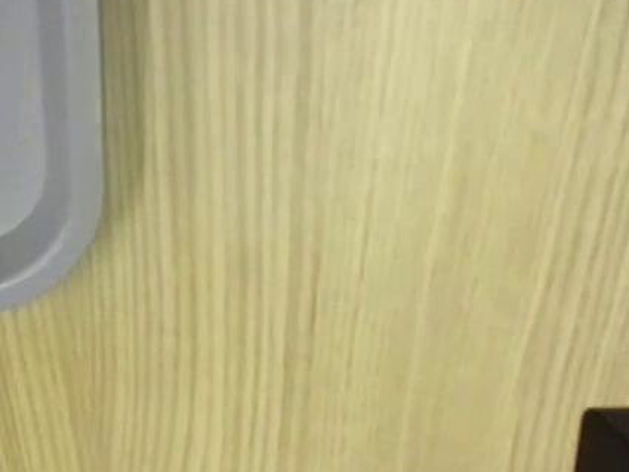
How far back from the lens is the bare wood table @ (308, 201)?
around 36.4 cm
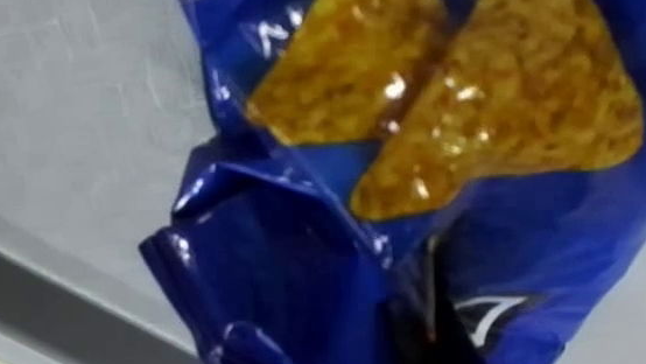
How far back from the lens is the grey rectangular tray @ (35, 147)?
around 20.2 cm
